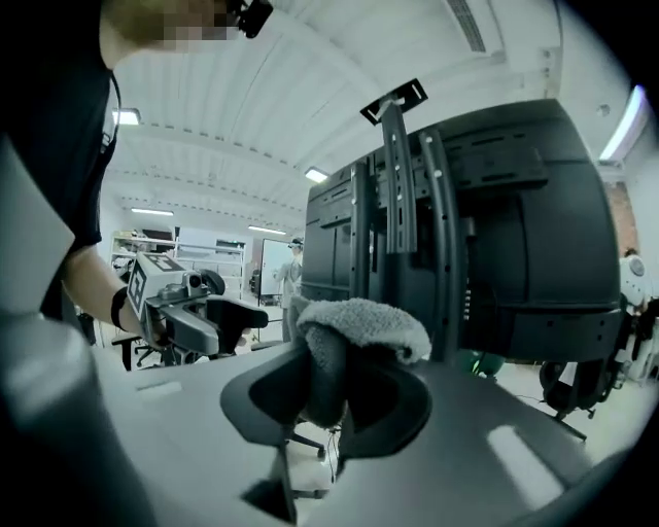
Which one is less deep in the scene, the point at <318, 357> or the point at <238, 281>?

point at <318, 357>

what is the distance from camera to the point at <344, 258> minus the distance to the point at <418, 188>
Give it in cm. Number only.

29.5

I want the one farther from the camera, the point at <437, 212> or the point at <241, 155>.

point at <241, 155>

From where this photo was taken, how far away is the point at <203, 225>? Give it in cm. Number only.

371.9

